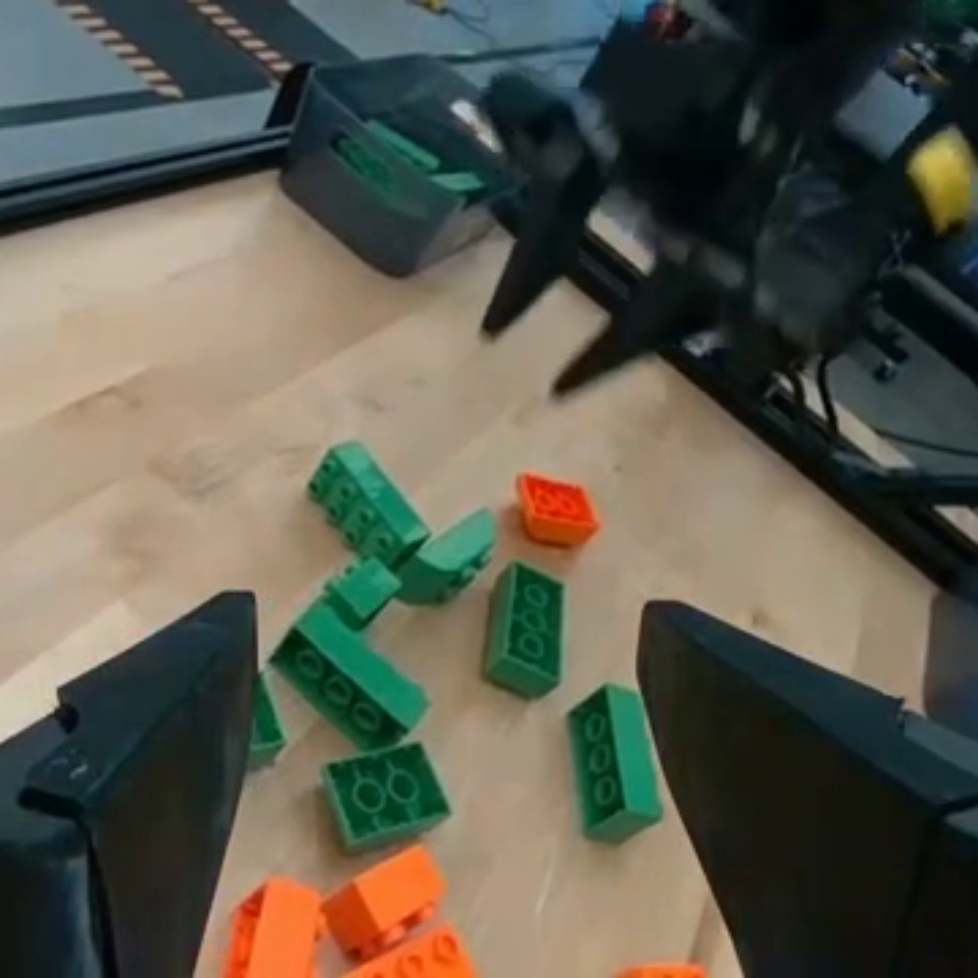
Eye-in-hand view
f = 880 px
Q1. Is the orange brick located at <558, 512> down or up from the green brick located at <607, 721> as it appears in the image?
A1. up

Q2. Would a leftward move of the gripper carry it away from the green brick located at <607, 721>? Reply YES or NO.
A2. YES

Q3. Which way — left or right — should the gripper slide to line up with the orange brick located at <558, 512>?
A3. right

